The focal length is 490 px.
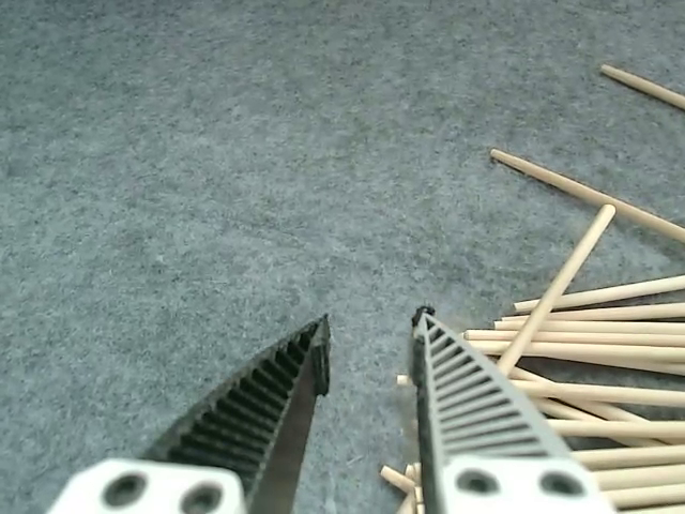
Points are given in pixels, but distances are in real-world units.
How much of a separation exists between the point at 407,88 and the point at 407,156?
0.168 feet

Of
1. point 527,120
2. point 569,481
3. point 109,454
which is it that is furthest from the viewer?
point 527,120

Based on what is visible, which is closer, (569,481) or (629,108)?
(569,481)

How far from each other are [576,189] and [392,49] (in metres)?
0.139

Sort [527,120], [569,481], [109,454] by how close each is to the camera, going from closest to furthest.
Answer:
1. [569,481]
2. [109,454]
3. [527,120]

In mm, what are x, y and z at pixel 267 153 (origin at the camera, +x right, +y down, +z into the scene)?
(-35, -51, 258)

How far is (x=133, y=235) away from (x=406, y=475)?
0.529 ft

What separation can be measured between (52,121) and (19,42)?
9.2 centimetres

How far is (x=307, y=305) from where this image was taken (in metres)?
0.215

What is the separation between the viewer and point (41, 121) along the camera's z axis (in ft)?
0.920

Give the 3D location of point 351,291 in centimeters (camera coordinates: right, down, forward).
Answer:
(0.8, 1.9, 21.9)

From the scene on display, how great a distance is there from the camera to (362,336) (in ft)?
0.683

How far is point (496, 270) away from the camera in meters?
0.221

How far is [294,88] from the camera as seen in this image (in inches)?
11.19

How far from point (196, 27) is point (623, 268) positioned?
0.286m

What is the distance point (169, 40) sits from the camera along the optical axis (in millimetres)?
314

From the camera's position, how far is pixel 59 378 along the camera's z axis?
0.198 meters

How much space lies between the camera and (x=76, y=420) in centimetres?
19.0

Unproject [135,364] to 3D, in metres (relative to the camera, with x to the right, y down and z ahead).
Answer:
(-0.082, 0.047, 0.201)

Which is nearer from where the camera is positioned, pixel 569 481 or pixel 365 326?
pixel 569 481

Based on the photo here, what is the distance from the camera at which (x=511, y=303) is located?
0.213 m

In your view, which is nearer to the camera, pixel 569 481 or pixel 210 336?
pixel 569 481

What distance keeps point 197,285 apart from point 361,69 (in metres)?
0.163
